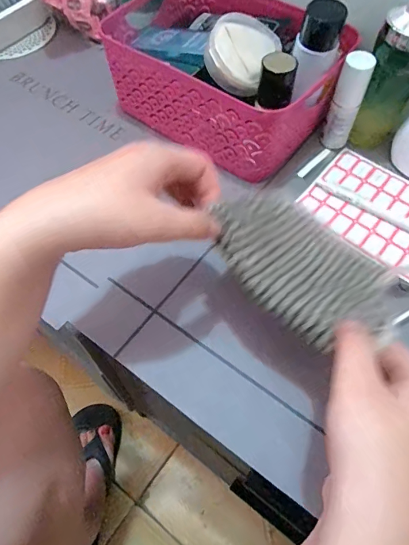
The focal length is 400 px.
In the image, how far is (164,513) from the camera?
27.02 inches

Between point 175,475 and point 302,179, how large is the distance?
56.3 centimetres

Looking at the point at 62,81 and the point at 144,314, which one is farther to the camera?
the point at 62,81

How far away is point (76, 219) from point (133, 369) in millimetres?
163

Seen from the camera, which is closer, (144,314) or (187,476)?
(144,314)

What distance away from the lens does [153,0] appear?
0.472 metres

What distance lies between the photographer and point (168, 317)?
0.367 m

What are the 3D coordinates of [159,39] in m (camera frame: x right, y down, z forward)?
(-0.051, -0.263, 0.450)

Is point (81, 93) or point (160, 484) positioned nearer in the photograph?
point (81, 93)

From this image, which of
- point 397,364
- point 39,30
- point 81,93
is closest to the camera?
point 397,364

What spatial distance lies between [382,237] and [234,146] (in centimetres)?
17.7

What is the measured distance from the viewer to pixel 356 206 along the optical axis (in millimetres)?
427

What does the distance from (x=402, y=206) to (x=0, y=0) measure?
0.591 m

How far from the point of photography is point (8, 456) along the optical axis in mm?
311

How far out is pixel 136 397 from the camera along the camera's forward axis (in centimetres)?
62.3

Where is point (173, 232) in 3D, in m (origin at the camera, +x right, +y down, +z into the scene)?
(-0.019, -0.025, 0.249)

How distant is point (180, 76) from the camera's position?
39.2 centimetres

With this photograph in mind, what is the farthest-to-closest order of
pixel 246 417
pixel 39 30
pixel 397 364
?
pixel 39 30
pixel 246 417
pixel 397 364

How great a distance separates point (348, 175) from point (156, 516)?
628 millimetres

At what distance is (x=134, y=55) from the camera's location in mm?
406

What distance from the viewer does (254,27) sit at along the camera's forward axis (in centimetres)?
39.4

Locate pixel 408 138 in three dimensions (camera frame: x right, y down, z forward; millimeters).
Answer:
(210, -138, 418)

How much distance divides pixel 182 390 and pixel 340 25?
1.144 ft
